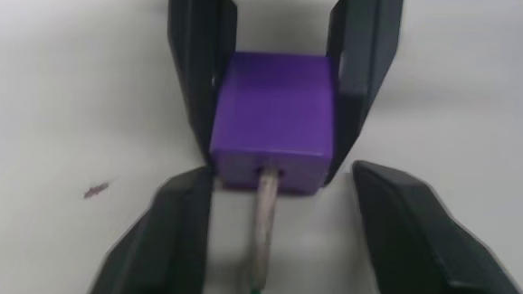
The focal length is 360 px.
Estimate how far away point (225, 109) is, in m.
0.09
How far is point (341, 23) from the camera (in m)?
0.09
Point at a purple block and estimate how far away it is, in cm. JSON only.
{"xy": [274, 114], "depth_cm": 8.8}
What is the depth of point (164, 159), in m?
0.10
